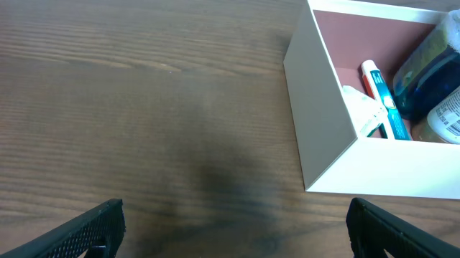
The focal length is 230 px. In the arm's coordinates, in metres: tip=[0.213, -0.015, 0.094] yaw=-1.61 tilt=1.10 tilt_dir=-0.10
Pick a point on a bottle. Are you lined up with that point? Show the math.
Bottle: pixel (438, 128)
Where the gripper would land if it went straight down: (213, 254)
Offset right in the image ≈ 0.223 m
Offset up in the image ≈ 0.114 m
Image right, in the arm's axes = (cos(yaw), sin(yaw)) = (cos(-1.61), sin(-1.61)) = (-0.039, -0.999)
Image up, in the arm's axes = (-sin(yaw), cos(yaw)) = (0.999, -0.039)
Move = offset right * image right + offset up * image up = 0.223 * (-0.039, -0.999) + 0.114 * (0.999, -0.039) = (0.105, -0.227) m
New position = tip + move = (0.213, -0.015) + (0.105, -0.227) = (0.318, -0.242) m
Length of the move = sqrt(0.105^2 + (-0.227)^2) = 0.250 m
Lined up (within 0.02 m)? 0.250 >= 0.02, so no
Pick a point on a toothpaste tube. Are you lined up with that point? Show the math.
Toothpaste tube: pixel (395, 132)
Where the gripper would land if it went straight down: (213, 254)
Offset right in the image ≈ 0.191 m
Offset up in the image ≈ 0.120 m
Image right, in the arm's axes = (cos(yaw), sin(yaw)) = (cos(-1.61), sin(-1.61)) = (-0.039, -0.999)
Image up, in the arm's axes = (-sin(yaw), cos(yaw)) = (0.999, -0.039)
Move = offset right * image right + offset up * image up = 0.191 * (-0.039, -0.999) + 0.120 * (0.999, -0.039) = (0.112, -0.195) m
New position = tip + move = (0.213, -0.015) + (0.112, -0.195) = (0.325, -0.210) m
Length of the move = sqrt(0.112^2 + (-0.195)^2) = 0.225 m
Lined up (within 0.02 m)? 0.225 >= 0.02, so no
